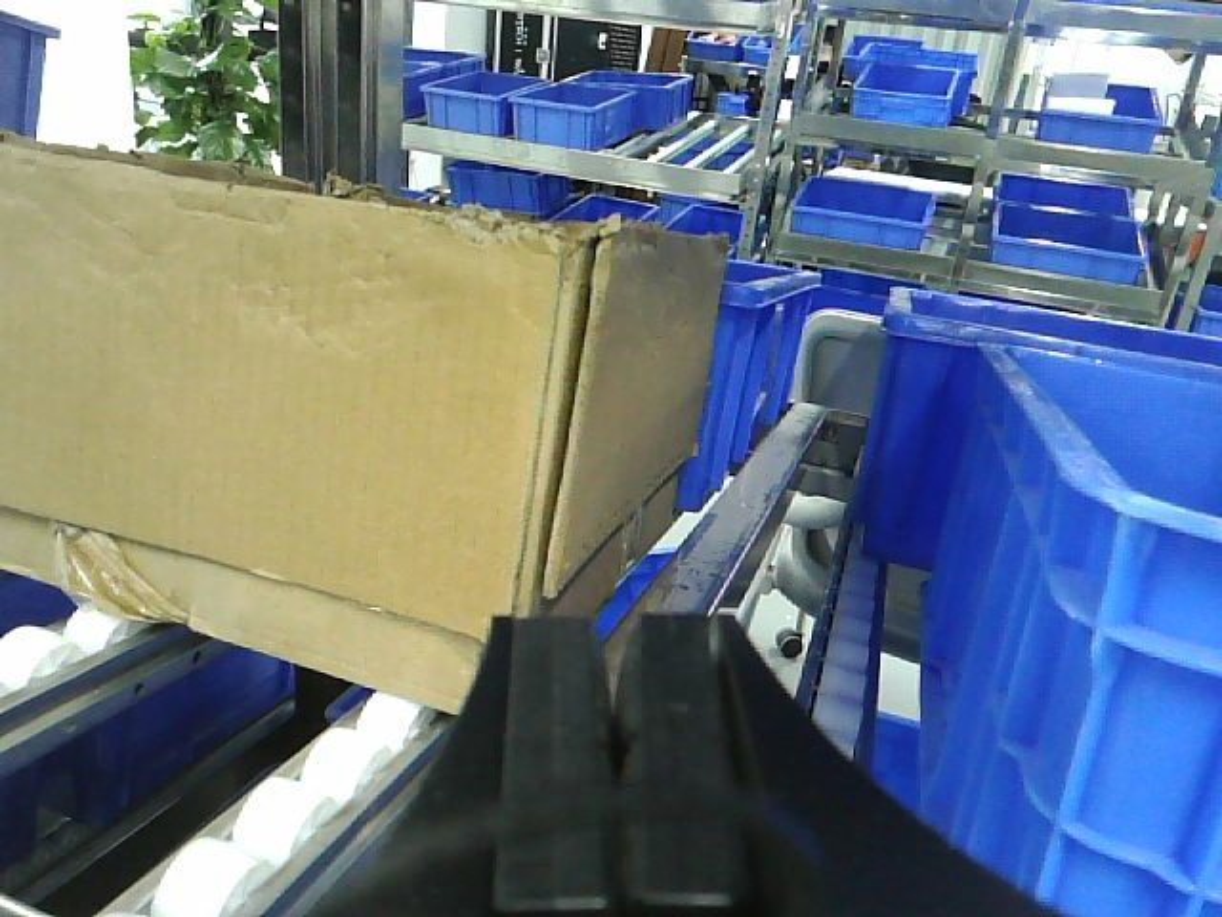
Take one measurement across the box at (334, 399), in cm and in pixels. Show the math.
True size ≈ 19.6 cm
Edges: (298, 662), (363, 195)
Apparent size = √((363 - 298)² + (662 - 195)²) = 472 px
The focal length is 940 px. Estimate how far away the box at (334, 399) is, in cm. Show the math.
Depth = focal length × true size / apparent size = 940 × 19.6 / 472 = 39.0 cm
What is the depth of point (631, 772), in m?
0.087
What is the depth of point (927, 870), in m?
0.072
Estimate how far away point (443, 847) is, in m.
0.076
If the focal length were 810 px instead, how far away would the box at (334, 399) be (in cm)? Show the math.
Depth = focal length × true size / apparent size = 810 × 19.6 / 472 = 33.6 cm
